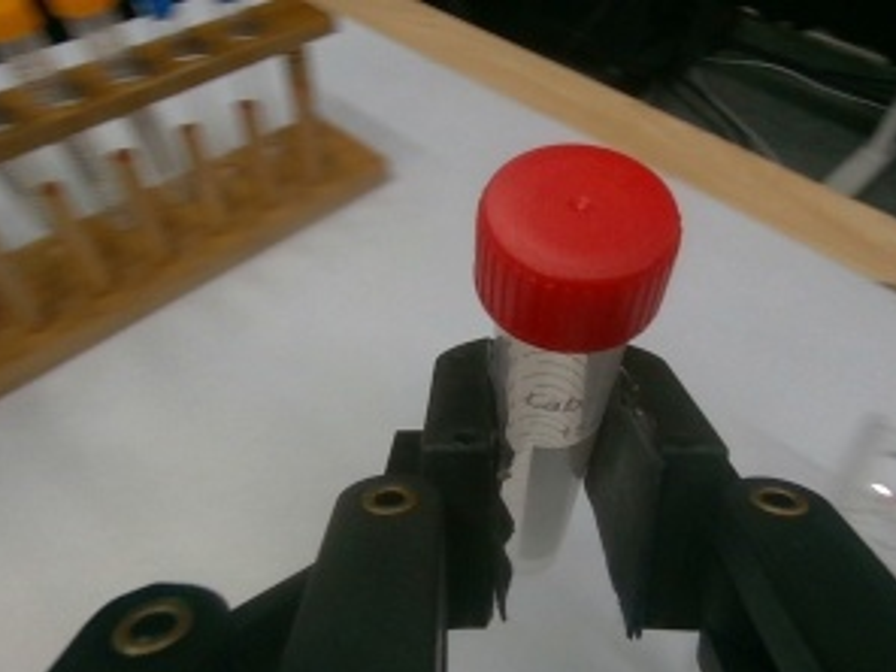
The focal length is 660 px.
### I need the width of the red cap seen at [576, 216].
1.8 cm

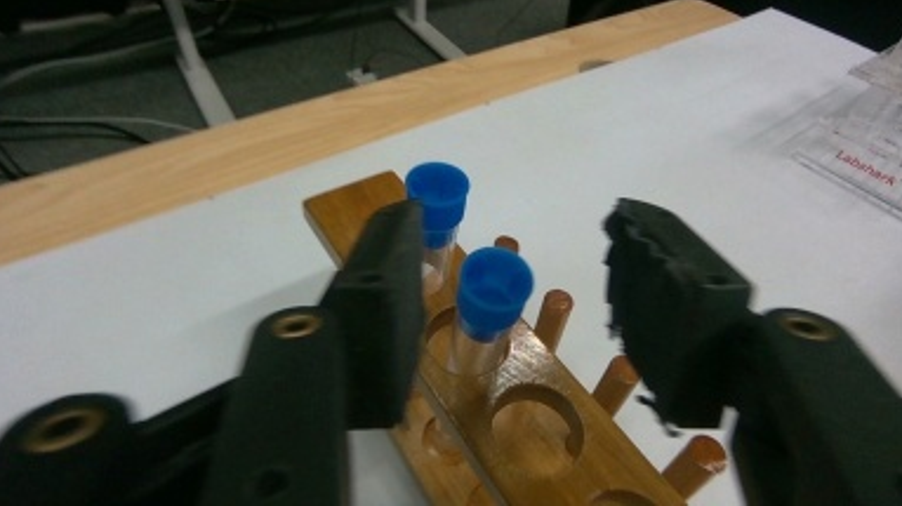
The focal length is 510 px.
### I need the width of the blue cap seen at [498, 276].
1.5 cm

